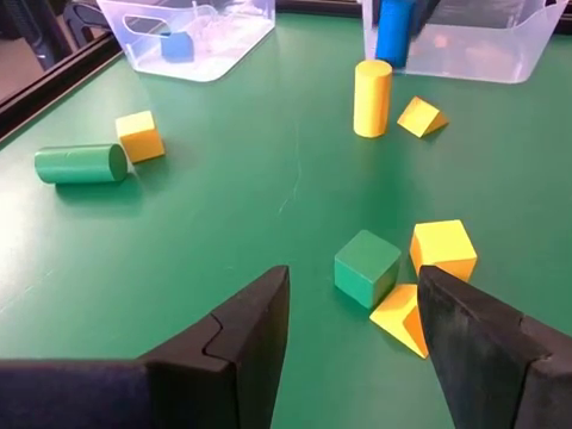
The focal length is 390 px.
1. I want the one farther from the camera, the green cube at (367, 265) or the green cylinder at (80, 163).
The green cylinder.
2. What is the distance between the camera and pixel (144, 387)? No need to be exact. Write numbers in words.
Four centimetres.
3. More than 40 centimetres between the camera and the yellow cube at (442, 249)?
Nope.
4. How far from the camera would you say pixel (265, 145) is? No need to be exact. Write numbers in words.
Thirty-six centimetres.
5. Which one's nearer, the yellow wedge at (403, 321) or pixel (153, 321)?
The yellow wedge at (403, 321).
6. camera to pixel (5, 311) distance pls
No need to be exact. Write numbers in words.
Twenty-seven centimetres.
